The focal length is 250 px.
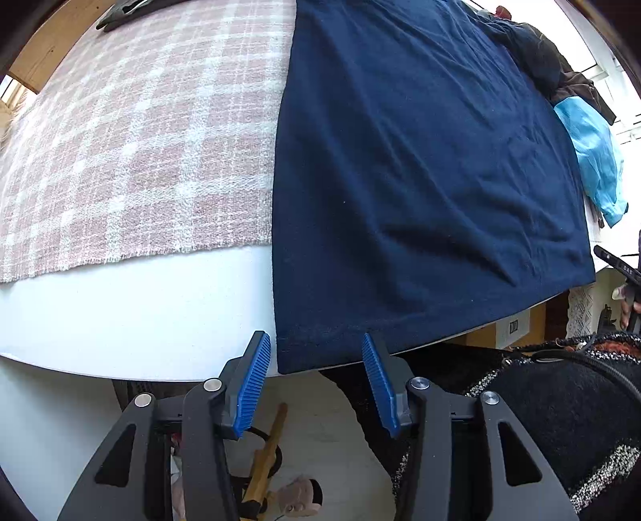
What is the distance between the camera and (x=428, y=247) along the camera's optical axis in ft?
0.48

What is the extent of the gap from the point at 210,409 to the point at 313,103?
0.17m

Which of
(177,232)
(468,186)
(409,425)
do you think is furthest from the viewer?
(468,186)

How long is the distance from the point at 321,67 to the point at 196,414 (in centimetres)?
21.0

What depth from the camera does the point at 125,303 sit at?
0.10m

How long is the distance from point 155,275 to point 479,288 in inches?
8.52

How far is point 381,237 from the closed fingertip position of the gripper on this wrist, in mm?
65

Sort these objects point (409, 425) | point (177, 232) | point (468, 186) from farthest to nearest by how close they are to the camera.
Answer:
1. point (468, 186)
2. point (177, 232)
3. point (409, 425)

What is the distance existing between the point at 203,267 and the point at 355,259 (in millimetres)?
81

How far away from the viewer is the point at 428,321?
0.470 feet

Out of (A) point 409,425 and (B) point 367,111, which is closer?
(A) point 409,425

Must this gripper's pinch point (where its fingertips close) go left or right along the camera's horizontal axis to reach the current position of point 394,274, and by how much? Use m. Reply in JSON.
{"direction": "right", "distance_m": 0.045}

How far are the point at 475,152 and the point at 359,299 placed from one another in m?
0.17

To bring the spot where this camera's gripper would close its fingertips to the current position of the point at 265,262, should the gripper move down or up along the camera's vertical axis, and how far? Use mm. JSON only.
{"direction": "up", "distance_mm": 39}

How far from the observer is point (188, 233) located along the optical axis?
0.373 ft

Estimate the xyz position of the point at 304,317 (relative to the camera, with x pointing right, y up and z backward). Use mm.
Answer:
(-6, -24, -124)

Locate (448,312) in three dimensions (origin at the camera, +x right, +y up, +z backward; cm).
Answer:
(8.9, -2.8, -14.9)

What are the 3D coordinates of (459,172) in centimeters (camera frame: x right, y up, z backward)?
(11.2, 7.7, -16.0)

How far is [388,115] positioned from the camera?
146 mm

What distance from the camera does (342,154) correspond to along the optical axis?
13.3 centimetres

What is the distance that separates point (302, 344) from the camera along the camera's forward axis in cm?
12.1

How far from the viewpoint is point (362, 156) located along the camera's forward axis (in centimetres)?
13.7

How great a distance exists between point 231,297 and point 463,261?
15.6cm

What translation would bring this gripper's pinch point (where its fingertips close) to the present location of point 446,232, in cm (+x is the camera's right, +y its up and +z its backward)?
(8.7, 6.0, -1.7)

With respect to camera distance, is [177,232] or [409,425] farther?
[177,232]

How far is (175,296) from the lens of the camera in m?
0.11
